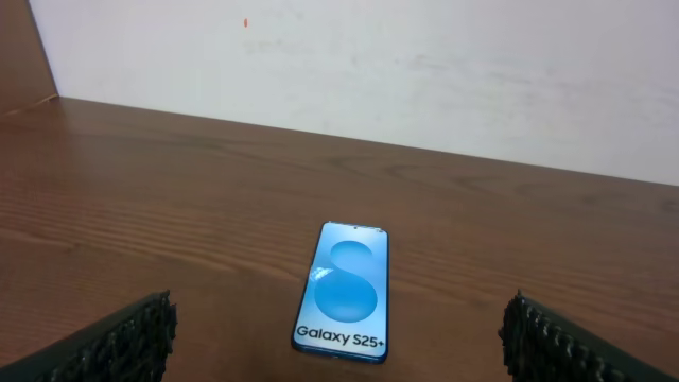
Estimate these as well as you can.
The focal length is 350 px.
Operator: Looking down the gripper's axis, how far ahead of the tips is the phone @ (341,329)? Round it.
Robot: 5 in
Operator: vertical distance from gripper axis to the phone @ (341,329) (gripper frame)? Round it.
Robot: 6 in down
